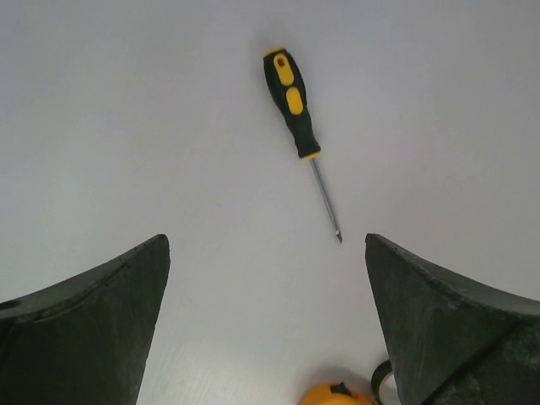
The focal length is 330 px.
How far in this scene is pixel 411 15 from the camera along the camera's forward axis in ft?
0.867

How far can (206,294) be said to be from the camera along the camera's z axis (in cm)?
26.8

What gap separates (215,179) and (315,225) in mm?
89

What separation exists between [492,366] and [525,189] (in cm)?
28.1

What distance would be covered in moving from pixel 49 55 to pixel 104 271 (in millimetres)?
229

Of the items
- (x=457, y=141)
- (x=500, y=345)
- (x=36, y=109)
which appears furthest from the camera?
(x=457, y=141)

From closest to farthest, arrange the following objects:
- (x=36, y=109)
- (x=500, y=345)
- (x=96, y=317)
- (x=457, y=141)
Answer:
1. (x=500, y=345)
2. (x=96, y=317)
3. (x=36, y=109)
4. (x=457, y=141)

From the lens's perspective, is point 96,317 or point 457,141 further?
point 457,141

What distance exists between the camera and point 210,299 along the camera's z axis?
26.8 centimetres

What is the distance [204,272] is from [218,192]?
2.57 inches

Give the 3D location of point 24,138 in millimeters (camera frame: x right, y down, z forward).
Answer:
(-188, -49, 250)

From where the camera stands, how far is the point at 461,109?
10.69 inches

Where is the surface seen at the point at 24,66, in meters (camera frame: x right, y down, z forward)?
(-0.185, -0.102, 0.247)

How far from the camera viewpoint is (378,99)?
0.874 ft

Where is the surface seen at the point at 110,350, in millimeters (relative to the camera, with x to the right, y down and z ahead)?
(-46, 43, 95)

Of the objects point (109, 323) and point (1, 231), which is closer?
point (109, 323)

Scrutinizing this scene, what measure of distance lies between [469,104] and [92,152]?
0.306m

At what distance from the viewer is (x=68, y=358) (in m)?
0.076

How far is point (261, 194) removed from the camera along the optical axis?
265 millimetres

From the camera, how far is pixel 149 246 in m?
0.129

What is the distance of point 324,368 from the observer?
10.96 inches

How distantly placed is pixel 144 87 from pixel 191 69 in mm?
39
